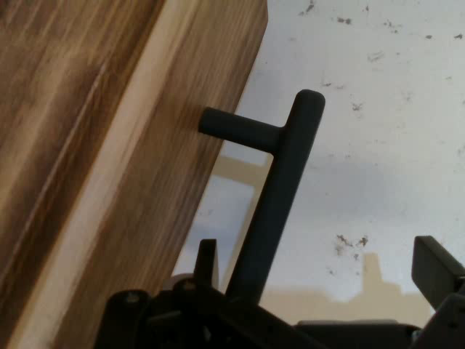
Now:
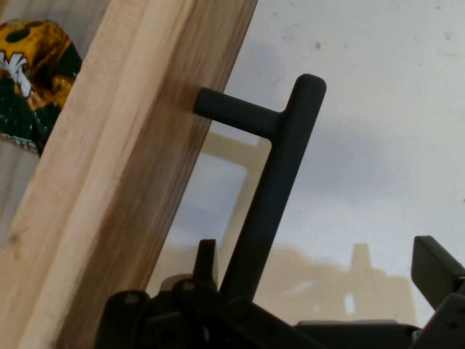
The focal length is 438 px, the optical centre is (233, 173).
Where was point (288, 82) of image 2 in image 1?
out of view
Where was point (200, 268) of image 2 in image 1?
on the gripper
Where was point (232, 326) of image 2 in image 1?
on the gripper
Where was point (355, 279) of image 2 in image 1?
out of view
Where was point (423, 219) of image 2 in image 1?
out of view
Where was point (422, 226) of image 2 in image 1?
out of view
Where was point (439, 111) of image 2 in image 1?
out of view
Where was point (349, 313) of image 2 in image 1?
out of view
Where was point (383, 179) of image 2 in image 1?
out of view
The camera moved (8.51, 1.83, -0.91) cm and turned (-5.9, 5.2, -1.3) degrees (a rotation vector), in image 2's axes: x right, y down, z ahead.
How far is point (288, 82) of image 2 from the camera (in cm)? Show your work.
In image 1: out of view, so can't triangulate
Depth by eye ≈ 27.8 cm
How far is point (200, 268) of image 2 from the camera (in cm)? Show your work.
In image 1: it moves with the camera, so can't triangulate
Depth by eye ≈ 14.7 cm
